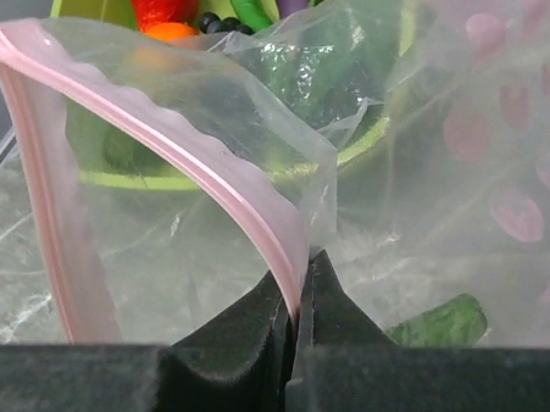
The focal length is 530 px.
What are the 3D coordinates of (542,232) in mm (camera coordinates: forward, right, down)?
(301, 159, 16)

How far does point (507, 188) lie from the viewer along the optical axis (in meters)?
0.309

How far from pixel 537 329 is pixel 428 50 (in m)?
0.176

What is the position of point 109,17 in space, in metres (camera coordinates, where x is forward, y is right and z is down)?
(0.464, -0.141, -0.162)

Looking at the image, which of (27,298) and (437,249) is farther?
(27,298)

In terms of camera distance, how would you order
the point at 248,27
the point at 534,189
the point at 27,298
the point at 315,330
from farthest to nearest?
the point at 27,298 → the point at 248,27 → the point at 534,189 → the point at 315,330

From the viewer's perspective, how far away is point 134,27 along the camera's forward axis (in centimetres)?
48.4

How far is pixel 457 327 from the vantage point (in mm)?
301

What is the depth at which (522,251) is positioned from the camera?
30.2cm

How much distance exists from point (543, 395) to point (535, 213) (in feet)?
1.009

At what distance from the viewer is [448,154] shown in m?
0.313

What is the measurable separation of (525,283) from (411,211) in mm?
78

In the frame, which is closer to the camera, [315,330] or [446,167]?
[315,330]

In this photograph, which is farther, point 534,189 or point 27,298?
point 27,298

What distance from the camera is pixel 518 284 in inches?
11.78

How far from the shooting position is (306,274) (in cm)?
12.0

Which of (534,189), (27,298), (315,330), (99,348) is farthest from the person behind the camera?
(27,298)

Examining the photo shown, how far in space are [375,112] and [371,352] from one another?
0.913 feet

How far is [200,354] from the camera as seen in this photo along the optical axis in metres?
0.076

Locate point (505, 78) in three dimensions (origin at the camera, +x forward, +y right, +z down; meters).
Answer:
(0.312, 0.143, -0.079)

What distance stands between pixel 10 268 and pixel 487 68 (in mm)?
413

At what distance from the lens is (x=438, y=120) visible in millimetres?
311

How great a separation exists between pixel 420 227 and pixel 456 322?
0.059m
